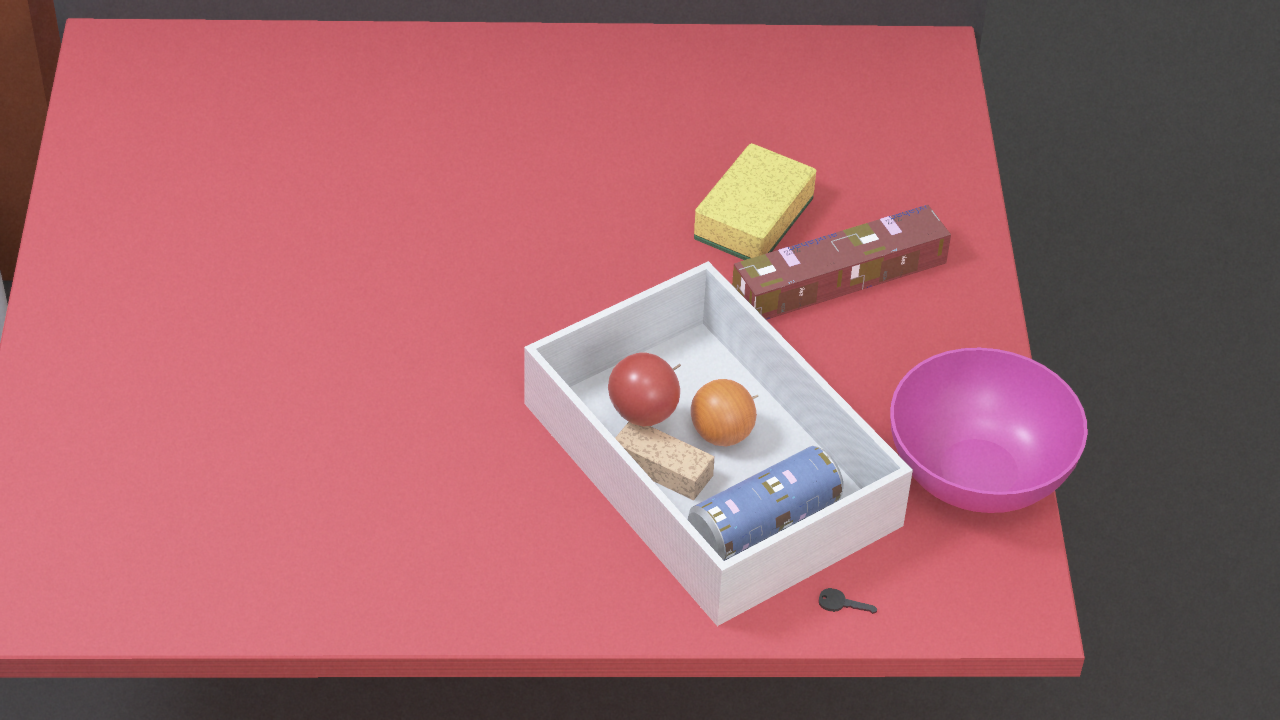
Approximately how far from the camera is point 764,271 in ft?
7.784

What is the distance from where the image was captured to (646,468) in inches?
87.93

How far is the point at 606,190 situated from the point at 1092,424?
93.0 centimetres

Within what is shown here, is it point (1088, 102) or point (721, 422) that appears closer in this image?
point (721, 422)

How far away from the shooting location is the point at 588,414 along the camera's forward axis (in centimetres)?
219.6

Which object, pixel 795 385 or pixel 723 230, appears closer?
pixel 795 385

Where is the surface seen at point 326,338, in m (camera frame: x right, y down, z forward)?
(-0.290, -0.020, 2.352)

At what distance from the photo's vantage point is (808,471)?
218.6cm

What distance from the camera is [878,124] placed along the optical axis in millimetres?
2579

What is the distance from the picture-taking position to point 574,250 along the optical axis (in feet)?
8.009

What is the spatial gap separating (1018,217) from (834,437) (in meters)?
1.252

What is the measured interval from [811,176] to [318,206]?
0.480 meters

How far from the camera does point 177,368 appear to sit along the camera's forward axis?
232.0cm

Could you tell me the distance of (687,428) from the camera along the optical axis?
7.497 feet

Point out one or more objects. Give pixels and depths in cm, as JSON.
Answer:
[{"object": "sponge", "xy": [754, 203], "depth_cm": 243.6}, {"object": "key", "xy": [839, 602], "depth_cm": 215.5}]

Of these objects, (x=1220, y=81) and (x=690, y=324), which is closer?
(x=690, y=324)

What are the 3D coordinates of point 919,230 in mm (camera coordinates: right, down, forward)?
(266, -123, 2417)

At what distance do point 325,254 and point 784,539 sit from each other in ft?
1.910
